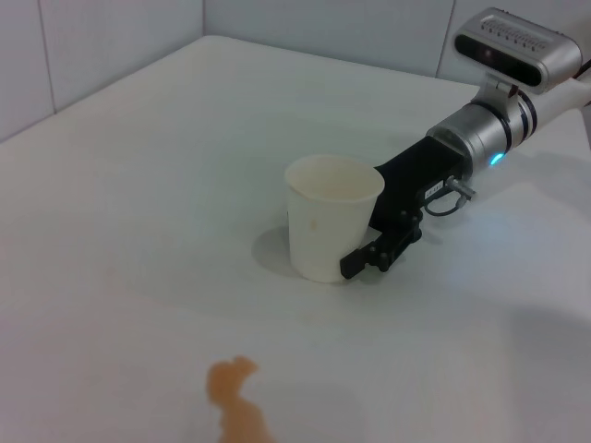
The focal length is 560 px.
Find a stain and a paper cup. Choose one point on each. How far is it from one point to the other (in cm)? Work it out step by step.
Stain: pixel (243, 425), depth ≈ 32.6 cm
Paper cup: pixel (315, 200), depth ≈ 38.7 cm
Difference across the image ≈ 13.9 cm
Depth difference = 38.7 − 32.6 = 6.1 cm
Total distance = √(difference across the image² + depth difference²) = √(13.9² + 6.1²) = 15.2 cm
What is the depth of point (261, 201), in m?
0.529
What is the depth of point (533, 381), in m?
0.378
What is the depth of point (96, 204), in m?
0.495
